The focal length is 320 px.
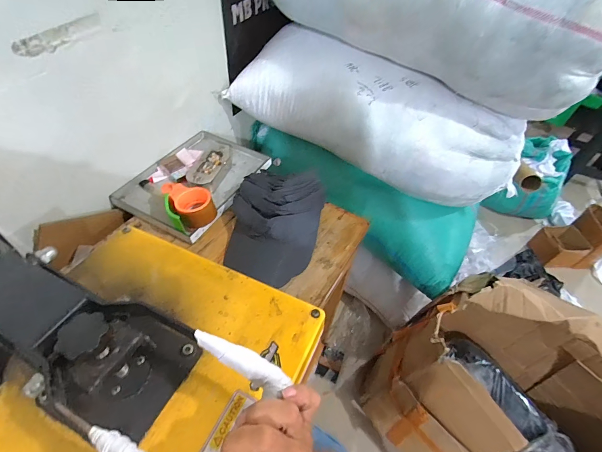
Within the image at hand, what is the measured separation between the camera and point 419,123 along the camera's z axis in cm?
86.0

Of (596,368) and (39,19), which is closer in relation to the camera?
(39,19)

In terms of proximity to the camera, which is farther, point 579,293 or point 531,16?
point 579,293

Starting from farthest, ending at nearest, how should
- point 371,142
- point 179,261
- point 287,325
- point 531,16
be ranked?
1. point 371,142
2. point 531,16
3. point 179,261
4. point 287,325

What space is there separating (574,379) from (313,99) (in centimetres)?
122.8

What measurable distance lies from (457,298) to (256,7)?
1.143 meters

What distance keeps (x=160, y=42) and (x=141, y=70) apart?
0.290 feet

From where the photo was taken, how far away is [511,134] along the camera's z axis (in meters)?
0.919

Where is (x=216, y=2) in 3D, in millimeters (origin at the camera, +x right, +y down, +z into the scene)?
(-225, -591, 846)

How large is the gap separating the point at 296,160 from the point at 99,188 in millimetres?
674

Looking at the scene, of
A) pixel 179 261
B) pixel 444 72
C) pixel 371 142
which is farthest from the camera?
pixel 371 142

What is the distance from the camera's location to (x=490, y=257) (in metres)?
1.583

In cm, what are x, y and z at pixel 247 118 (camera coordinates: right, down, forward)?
(-19.9, -39.8, 118.9)

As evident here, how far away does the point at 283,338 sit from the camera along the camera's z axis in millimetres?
429

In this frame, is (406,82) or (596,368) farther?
(596,368)

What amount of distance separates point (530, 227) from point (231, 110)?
75.03 inches

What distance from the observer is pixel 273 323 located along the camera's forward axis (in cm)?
44.4

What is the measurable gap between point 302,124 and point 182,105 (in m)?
0.356

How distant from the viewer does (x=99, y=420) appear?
344 mm

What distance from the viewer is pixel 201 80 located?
0.922 meters

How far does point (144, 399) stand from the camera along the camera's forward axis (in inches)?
14.53

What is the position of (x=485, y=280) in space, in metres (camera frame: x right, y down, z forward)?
(0.596, 0.176, 1.036)

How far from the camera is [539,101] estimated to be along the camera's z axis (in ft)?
2.609
